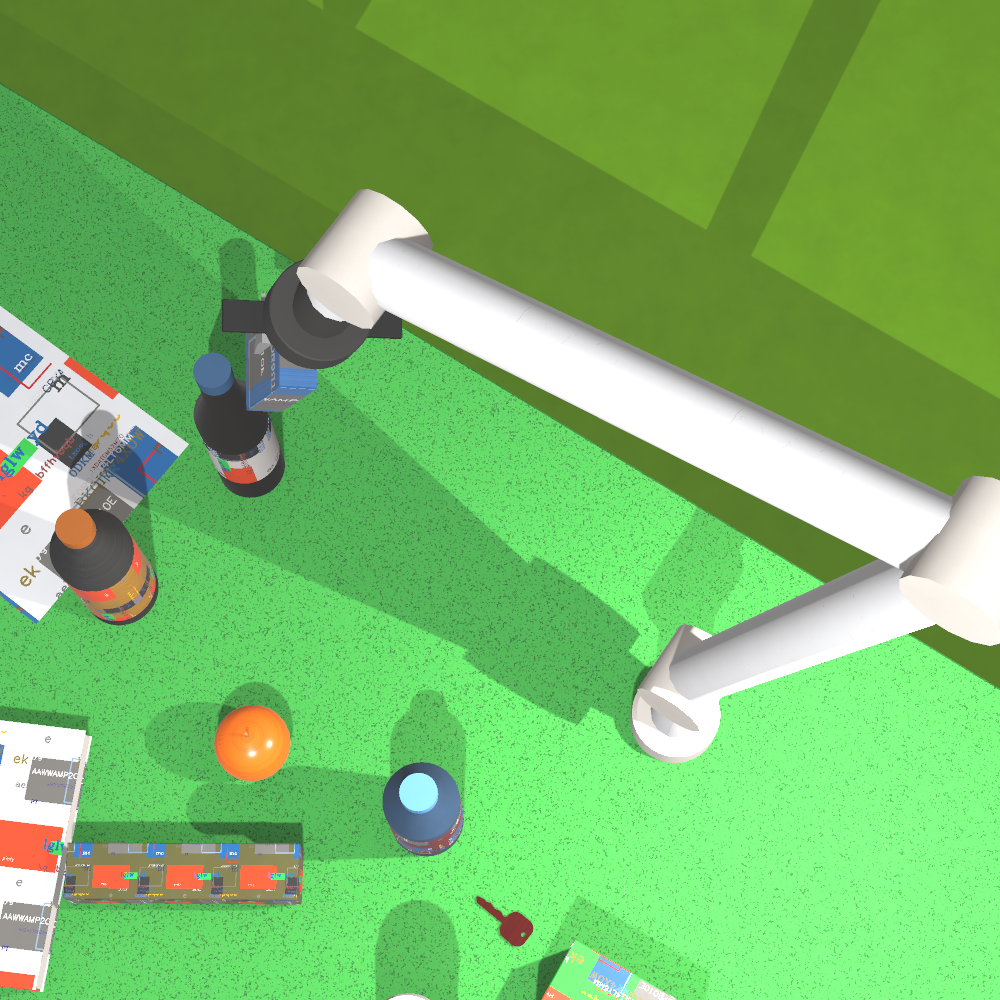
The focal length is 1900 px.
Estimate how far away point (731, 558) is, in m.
1.684
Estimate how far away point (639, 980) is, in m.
1.500
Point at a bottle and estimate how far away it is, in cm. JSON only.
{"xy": [423, 808], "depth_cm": 147.7}
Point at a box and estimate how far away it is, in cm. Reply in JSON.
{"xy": [184, 873], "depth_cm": 156.7}
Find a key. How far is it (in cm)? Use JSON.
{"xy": [510, 924], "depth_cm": 158.4}
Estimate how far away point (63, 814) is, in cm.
159.4
